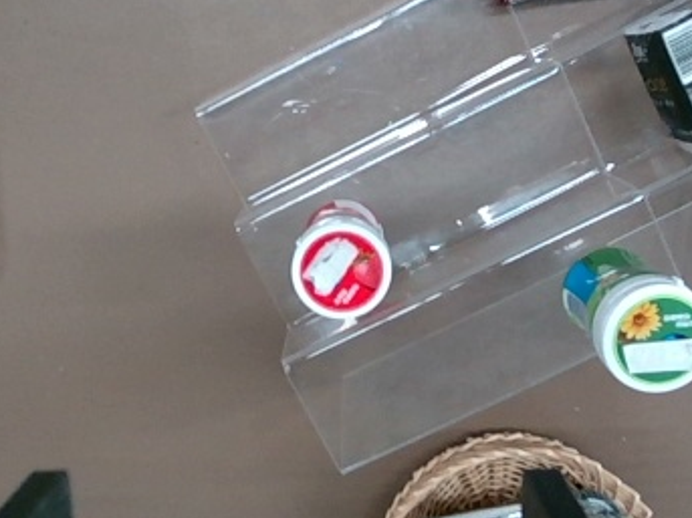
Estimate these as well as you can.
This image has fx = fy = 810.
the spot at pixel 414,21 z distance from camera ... 53.0 cm
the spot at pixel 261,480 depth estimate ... 62.3 cm
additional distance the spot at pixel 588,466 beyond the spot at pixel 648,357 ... 22.7 cm
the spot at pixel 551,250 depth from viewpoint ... 54.8 cm
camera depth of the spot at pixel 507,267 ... 55.5 cm
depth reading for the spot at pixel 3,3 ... 54.1 cm
